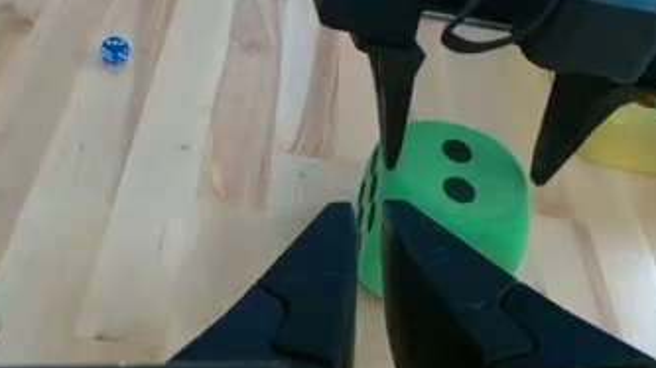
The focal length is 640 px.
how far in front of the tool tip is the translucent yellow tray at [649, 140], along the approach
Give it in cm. The translucent yellow tray at [649, 140]: 33.0 centimeters.
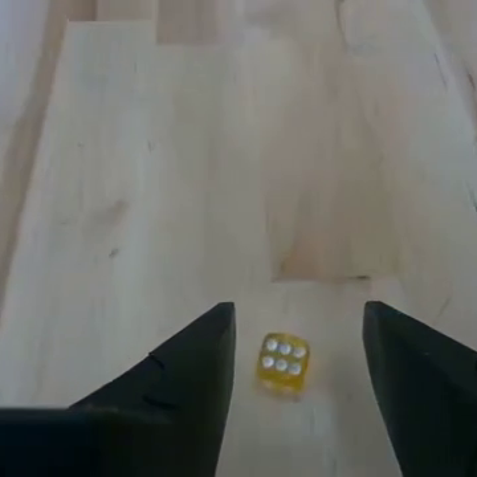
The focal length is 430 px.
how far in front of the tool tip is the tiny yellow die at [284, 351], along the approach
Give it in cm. The tiny yellow die at [284, 351]: 1.7 centimeters.
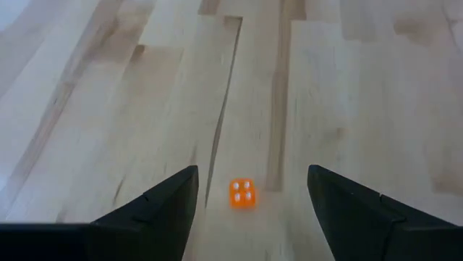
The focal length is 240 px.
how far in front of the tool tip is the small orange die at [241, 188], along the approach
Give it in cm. The small orange die at [241, 188]: 2.0 centimeters.
